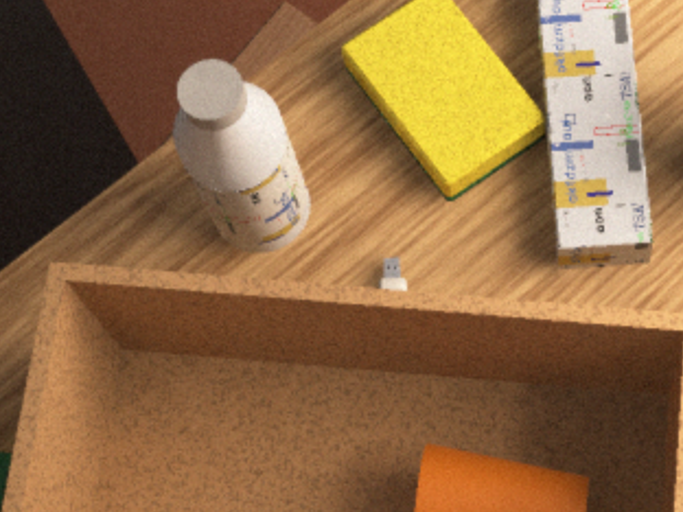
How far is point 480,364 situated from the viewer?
2.939ft

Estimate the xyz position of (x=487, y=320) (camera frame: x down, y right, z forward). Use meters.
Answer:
(0.030, 0.066, 0.822)

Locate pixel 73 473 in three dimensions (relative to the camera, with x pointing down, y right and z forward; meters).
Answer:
(0.104, -0.127, 0.883)

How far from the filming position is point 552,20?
94.9 cm

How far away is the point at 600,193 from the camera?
915 millimetres

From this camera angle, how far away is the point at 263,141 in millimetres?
855

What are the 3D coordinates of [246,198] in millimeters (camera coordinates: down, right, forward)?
(-28, -46, 885)

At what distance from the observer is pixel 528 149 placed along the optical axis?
96.5cm

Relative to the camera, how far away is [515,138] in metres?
0.939

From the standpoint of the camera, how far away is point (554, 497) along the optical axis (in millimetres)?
844

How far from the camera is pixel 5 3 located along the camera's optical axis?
4.677ft

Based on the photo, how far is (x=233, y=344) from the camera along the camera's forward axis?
91.5cm
